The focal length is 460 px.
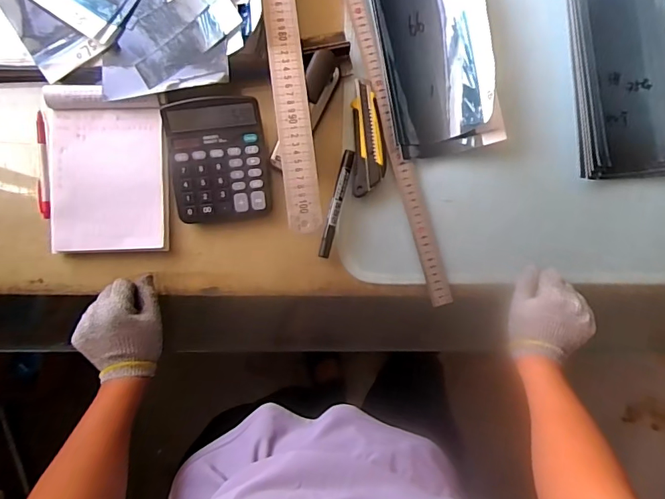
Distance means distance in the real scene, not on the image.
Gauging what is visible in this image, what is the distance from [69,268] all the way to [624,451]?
1.53 metres

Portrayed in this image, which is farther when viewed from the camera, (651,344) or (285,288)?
(651,344)

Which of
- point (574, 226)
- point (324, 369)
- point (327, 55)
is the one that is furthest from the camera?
point (324, 369)

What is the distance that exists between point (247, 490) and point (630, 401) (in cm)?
141.2

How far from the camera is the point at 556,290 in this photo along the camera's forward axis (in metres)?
0.52

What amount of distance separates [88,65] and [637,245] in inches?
29.08

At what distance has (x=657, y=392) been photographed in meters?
1.33

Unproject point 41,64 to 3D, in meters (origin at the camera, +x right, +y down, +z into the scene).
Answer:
(-0.354, -0.226, 0.558)

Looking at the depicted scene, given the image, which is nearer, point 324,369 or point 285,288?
point 285,288

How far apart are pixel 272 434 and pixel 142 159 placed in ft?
1.18

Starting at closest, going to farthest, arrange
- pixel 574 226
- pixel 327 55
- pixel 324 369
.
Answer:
pixel 327 55 < pixel 574 226 < pixel 324 369

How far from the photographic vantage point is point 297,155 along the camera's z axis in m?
0.52

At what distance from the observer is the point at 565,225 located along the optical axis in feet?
2.00

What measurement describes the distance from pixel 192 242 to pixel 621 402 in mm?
1353

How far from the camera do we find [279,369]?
1234 mm

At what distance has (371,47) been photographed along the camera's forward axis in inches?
23.39

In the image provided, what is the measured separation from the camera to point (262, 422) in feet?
1.69

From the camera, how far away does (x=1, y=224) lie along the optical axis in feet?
1.85

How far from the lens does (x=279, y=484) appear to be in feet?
1.11

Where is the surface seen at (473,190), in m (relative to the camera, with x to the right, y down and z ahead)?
(0.192, -0.081, 0.619)

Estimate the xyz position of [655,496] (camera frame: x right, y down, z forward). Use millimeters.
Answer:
(940, 718, 1316)

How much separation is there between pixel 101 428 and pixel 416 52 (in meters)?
0.57
